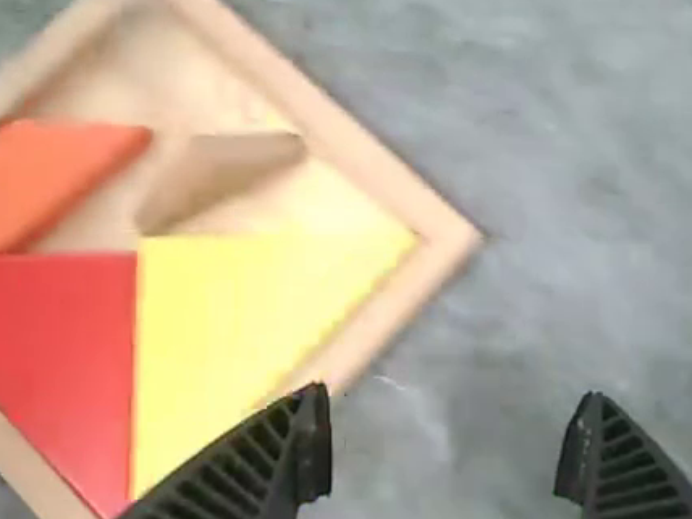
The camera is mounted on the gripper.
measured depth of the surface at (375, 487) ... 0.19 m
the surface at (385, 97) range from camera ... 0.21 m
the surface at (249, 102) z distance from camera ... 0.21 m
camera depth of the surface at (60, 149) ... 0.21 m
